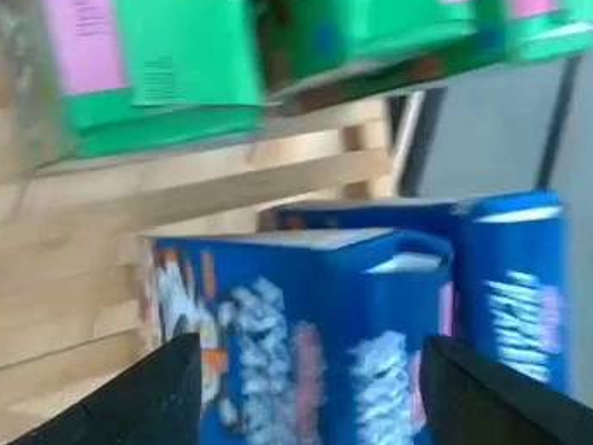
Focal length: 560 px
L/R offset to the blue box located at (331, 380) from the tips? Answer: 0.7cm to the right
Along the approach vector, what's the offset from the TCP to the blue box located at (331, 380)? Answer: around 2.0cm
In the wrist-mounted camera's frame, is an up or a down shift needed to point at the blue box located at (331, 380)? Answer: down
